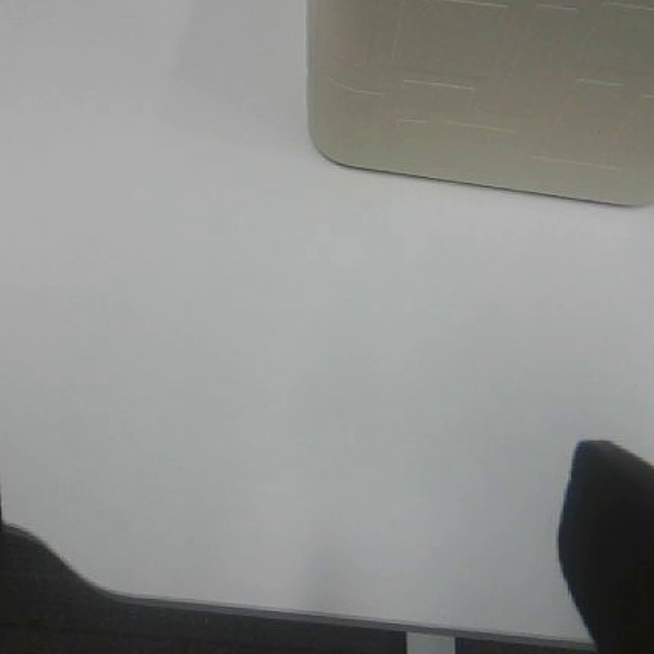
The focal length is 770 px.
**Question:** pointing at the beige basket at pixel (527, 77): required horizontal and vertical move
**Answer:** Right 103 mm; up 44 mm

